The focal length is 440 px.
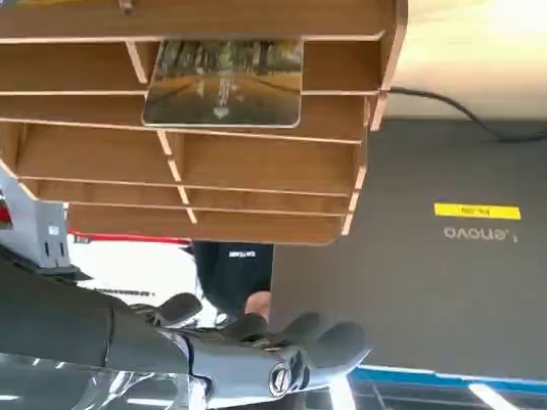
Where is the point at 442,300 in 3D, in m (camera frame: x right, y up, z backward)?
(0.131, -0.074, -0.349)

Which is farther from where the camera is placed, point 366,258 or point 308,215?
point 366,258

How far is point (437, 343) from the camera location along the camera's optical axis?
0.33 metres

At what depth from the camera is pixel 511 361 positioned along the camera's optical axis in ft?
1.06

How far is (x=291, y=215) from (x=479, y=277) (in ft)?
0.57

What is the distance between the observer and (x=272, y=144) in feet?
0.84

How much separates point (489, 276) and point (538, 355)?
0.210 ft

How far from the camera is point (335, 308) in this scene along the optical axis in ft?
1.16

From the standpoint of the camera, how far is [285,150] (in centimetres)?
25.6

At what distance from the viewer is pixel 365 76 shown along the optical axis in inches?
7.17

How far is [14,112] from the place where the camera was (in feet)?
0.68

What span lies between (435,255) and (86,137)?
0.28 m

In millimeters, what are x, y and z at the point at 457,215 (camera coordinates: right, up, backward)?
(156, -9, -384)

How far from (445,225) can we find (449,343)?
98 millimetres

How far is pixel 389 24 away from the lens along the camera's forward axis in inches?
6.30

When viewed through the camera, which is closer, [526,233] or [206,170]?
[206,170]

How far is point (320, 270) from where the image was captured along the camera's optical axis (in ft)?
1.21

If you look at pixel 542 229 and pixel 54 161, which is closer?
pixel 54 161

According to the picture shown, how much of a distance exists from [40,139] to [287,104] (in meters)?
0.18

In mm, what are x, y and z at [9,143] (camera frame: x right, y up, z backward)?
(-150, 35, -244)

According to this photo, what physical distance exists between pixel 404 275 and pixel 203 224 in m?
0.17
